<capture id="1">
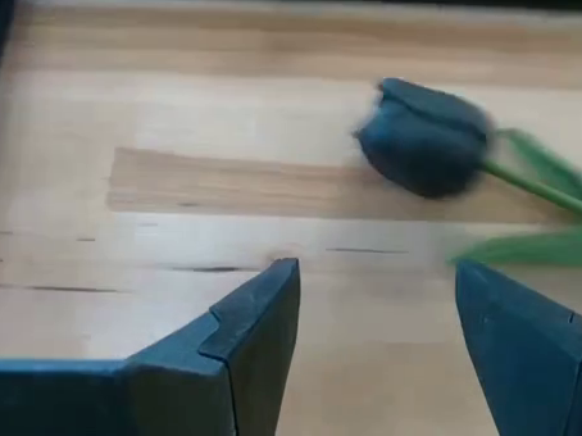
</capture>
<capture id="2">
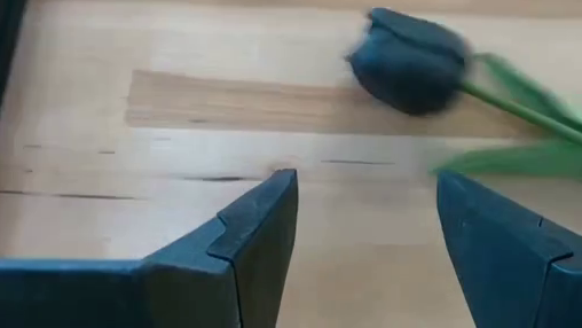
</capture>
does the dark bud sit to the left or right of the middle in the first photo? right
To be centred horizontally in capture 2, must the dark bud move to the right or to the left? left
